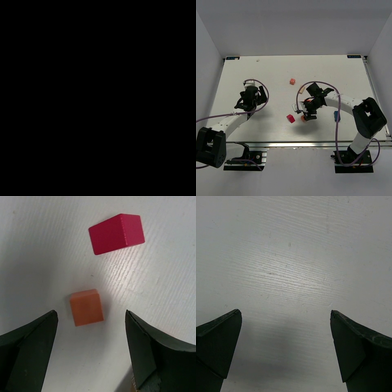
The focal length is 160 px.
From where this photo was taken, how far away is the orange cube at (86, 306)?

15.8cm

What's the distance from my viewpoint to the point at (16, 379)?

7.5cm

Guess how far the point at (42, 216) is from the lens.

16.5cm

